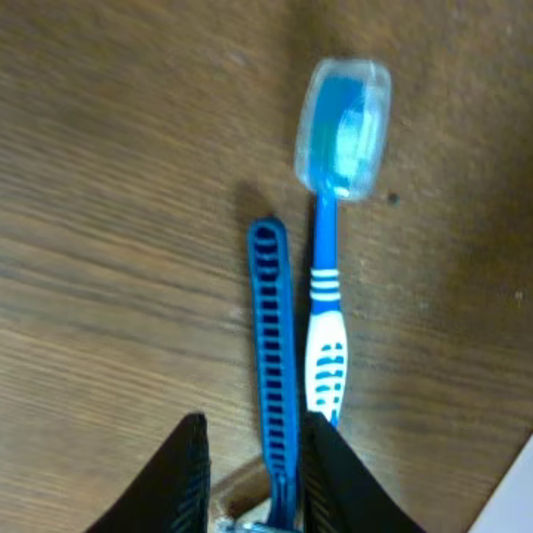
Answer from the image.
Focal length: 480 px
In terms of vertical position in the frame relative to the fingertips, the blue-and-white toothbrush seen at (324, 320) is further up.
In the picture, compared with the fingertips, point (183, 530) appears lower.
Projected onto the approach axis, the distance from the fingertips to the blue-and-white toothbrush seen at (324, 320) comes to 5.8 centimetres.
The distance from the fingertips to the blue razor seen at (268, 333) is 5.8 centimetres.
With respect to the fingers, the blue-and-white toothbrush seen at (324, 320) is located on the right.
